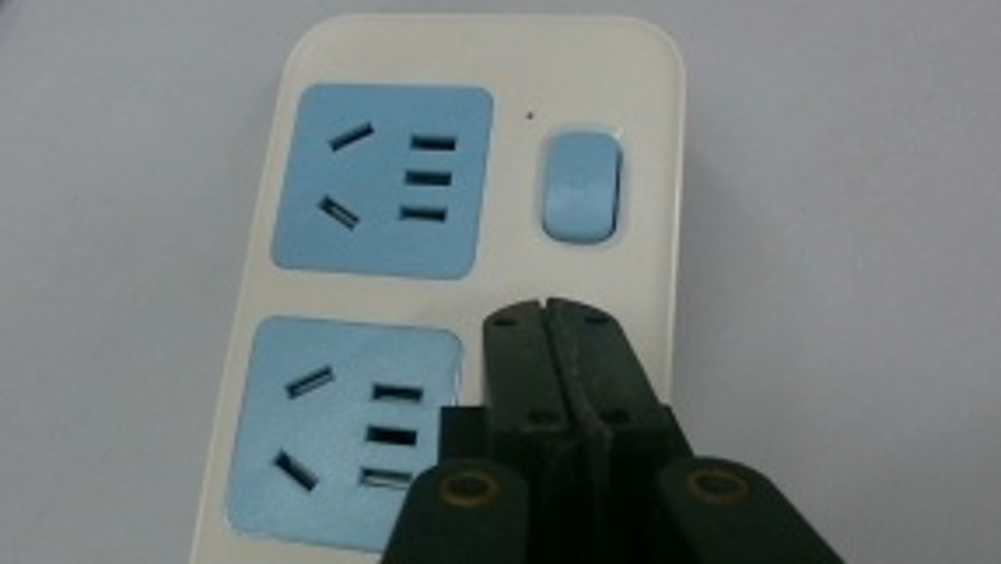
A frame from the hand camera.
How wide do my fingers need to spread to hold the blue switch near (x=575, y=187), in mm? 11mm.
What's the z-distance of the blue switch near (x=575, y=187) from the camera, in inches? 4.7in.
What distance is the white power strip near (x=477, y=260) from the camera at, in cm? 11.9cm.
